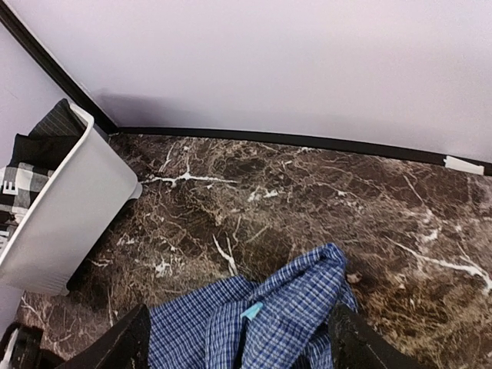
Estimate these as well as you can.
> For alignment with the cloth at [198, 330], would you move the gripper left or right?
left
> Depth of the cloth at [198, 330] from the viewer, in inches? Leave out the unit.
9.8
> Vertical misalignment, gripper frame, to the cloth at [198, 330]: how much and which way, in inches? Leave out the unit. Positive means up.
-6.3
